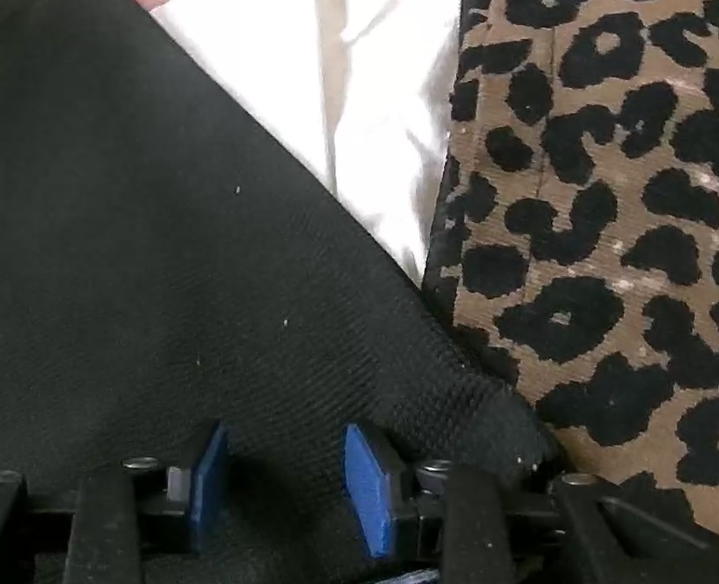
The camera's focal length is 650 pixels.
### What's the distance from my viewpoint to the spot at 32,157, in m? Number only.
0.251

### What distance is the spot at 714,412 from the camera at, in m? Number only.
0.134

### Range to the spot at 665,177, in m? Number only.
0.142

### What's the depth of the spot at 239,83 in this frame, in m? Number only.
0.261

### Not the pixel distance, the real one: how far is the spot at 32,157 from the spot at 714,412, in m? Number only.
0.268

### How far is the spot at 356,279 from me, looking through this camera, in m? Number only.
0.182

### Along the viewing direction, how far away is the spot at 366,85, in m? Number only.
0.244

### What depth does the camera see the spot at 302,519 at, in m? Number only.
0.143

